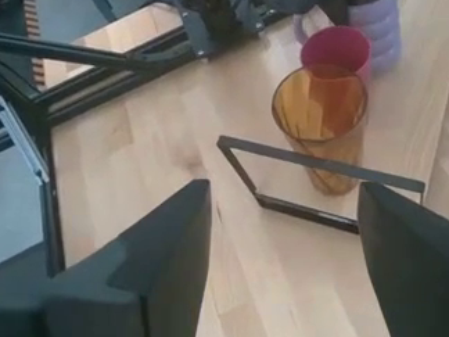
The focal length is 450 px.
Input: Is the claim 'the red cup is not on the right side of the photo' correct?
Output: no
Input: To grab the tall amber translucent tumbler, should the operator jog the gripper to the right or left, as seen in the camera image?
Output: right
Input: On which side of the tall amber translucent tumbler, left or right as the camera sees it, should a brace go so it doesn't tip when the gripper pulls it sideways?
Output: left
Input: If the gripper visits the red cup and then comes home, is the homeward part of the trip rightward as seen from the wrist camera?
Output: no
